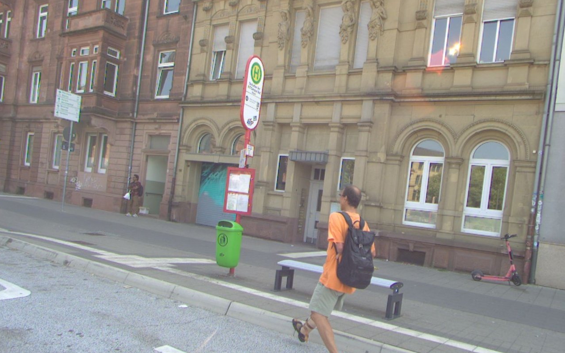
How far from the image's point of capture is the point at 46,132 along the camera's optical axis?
25.0m

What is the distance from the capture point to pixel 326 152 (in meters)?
14.4

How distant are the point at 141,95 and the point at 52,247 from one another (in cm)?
1356

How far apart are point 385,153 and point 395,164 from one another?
1.44 ft

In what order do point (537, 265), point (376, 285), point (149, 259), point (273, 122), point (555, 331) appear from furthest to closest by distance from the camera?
point (273, 122) > point (537, 265) > point (149, 259) > point (555, 331) > point (376, 285)

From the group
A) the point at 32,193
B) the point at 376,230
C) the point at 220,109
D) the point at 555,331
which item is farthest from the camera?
the point at 32,193

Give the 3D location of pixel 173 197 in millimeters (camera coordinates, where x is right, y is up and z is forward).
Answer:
(-4550, -865, 18666)

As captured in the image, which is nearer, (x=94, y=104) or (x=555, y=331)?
(x=555, y=331)

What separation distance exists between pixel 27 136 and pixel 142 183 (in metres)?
11.0

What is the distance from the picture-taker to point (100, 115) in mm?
20224

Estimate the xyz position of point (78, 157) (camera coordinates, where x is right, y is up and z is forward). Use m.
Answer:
(-10.12, 0.86, 22.59)

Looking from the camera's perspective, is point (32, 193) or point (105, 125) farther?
point (32, 193)

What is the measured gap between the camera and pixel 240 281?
6951 mm

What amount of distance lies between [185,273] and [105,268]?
1.19 m

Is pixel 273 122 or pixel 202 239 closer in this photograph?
pixel 202 239

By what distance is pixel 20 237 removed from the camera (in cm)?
899

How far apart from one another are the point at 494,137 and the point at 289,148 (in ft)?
22.1

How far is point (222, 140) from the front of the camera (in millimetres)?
17553

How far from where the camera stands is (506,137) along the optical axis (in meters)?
11.9

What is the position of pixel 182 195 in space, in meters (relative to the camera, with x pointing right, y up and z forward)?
(-4.18, -0.79, 18.62)

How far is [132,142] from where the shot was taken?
807 inches

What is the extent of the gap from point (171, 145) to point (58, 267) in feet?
40.2

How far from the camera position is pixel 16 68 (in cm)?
2710
